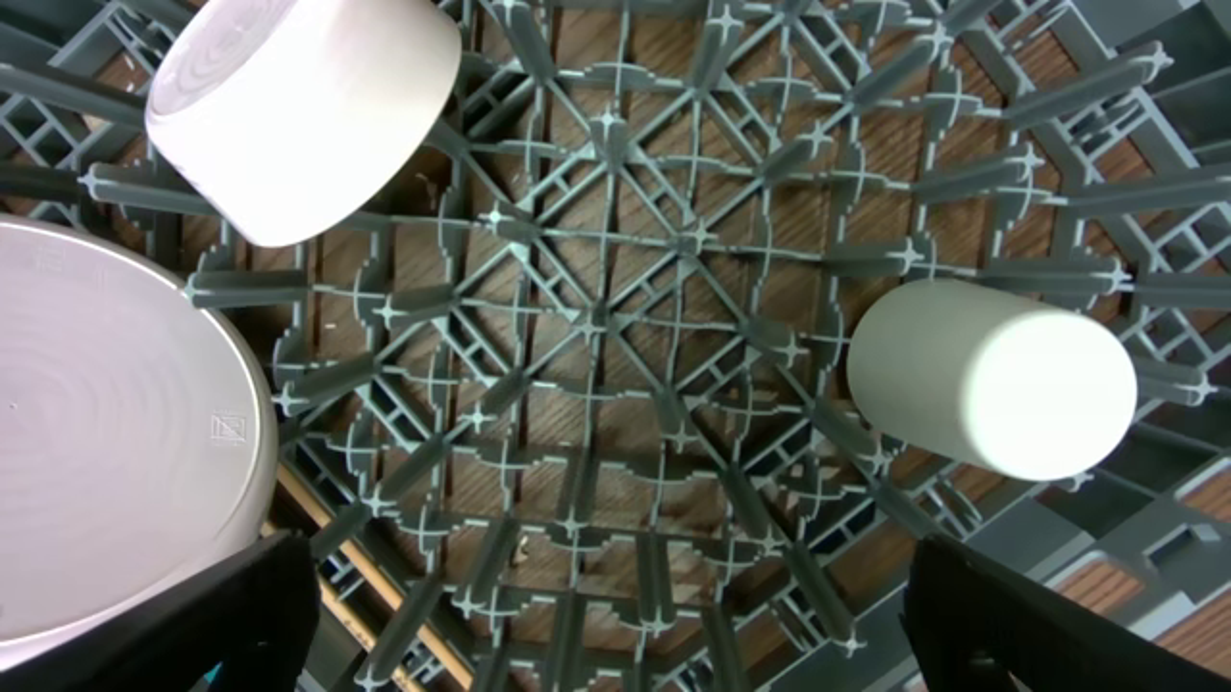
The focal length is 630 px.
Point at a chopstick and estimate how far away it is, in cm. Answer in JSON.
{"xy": [387, 589], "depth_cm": 30.8}
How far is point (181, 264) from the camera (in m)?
0.318
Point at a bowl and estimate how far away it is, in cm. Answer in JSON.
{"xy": [299, 106], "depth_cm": 19.5}
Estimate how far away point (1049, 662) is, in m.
0.066
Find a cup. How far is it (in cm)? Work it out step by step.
Position in the image: (991, 375)
Opposite edges: (967, 462), (1017, 296)
Span in pixels = sqrt((1017 - 967)^2 + (462 - 296)^2) = 173 px
Physical span ≈ 6.2 cm
Distance from the camera = focal length * physical span / span in pixels = 630 * 6.2 / 173 = 22.6 cm
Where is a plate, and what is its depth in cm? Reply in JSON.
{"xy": [106, 443], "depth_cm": 22.2}
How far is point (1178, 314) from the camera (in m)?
0.295
